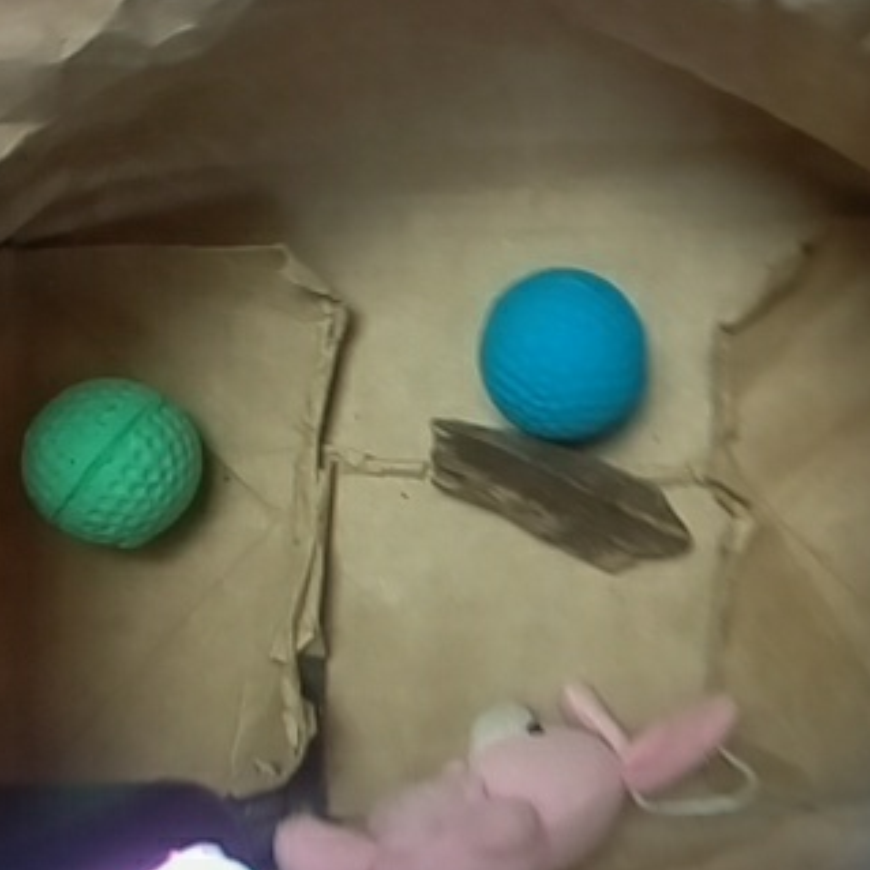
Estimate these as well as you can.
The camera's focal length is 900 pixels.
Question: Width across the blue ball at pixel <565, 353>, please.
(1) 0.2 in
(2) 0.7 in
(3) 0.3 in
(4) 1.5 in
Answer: 4

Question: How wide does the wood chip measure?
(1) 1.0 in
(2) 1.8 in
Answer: 1

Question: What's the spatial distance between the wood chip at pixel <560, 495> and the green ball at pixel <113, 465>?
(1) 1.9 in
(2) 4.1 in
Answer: 2

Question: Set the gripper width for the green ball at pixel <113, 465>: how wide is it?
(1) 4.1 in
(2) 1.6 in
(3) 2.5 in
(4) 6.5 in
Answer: 2

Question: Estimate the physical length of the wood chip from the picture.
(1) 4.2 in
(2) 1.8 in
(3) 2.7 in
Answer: 3

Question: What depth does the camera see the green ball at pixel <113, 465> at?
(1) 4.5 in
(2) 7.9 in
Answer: 2

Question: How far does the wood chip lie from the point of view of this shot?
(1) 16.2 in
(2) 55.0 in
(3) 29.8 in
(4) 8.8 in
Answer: 4

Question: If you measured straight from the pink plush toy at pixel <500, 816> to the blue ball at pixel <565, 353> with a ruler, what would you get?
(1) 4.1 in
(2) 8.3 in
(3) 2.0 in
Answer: 1

